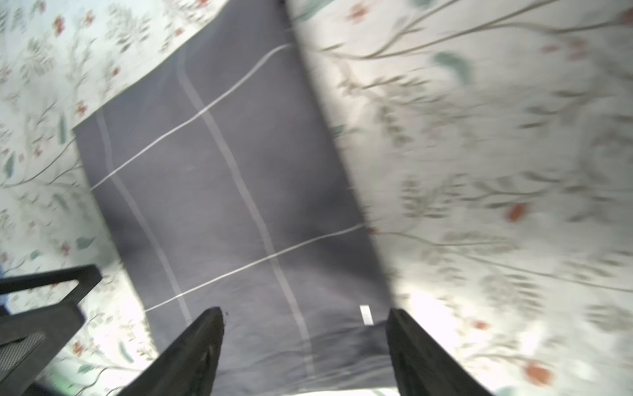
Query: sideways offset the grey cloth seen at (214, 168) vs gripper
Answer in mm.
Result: left by 60
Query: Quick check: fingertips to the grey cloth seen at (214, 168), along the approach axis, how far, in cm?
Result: 6.9
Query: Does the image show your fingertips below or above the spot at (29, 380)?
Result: above
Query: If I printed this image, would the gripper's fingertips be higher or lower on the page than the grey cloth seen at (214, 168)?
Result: lower
